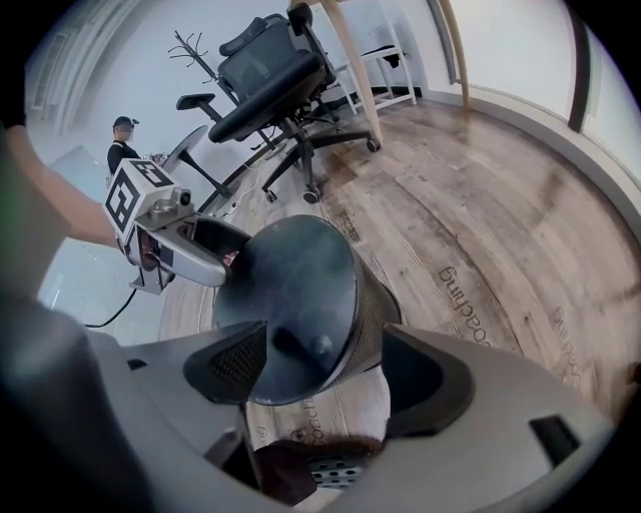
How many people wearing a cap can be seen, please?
Just one.

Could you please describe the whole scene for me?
This is a wide-angle view of a bright room with white walls and a wood-look floor that has words printed on it. A dark, round bin-like container sits between the gripper's jaws, with another gripper carrying black-and-white markers beside it. A black office chair, a coat rack and a person in a dark cap are in the background.

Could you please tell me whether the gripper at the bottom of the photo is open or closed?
The gripper is open, with its jaws spread apart.

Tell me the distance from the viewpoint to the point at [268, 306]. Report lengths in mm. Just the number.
106

